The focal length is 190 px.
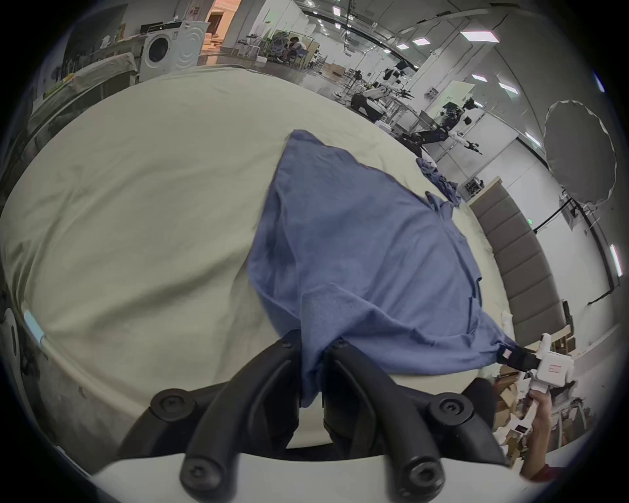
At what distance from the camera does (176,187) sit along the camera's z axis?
0.164 m

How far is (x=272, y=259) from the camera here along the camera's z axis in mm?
175

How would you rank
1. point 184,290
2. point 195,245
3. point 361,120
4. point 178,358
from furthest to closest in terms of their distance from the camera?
point 361,120 > point 195,245 > point 184,290 > point 178,358

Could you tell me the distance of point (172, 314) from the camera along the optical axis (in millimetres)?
113

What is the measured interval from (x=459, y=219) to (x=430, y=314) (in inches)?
26.27

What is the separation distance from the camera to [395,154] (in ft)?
2.068

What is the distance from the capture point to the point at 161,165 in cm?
16.6

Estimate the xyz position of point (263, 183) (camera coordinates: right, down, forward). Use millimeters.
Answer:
(-65, -88, 225)

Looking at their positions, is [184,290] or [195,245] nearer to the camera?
[184,290]

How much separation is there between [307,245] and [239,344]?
0.120m

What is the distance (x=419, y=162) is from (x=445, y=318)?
2.652ft

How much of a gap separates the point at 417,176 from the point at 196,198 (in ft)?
2.436

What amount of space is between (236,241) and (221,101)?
1.311 ft

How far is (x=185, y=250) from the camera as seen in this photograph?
14.1 centimetres

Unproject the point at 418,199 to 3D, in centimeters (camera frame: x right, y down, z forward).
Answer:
(29.0, -14.7, 45.5)

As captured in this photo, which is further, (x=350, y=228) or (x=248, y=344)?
(x=350, y=228)

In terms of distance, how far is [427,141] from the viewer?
80.07 inches

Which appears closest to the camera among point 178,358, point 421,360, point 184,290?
point 178,358

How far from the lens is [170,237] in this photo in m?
0.139

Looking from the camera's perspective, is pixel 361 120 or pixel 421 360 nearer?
pixel 421 360

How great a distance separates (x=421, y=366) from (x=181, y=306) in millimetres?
269

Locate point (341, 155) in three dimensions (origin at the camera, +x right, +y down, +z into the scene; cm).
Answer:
(5.8, -20.7, 36.0)

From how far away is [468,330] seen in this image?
279 mm
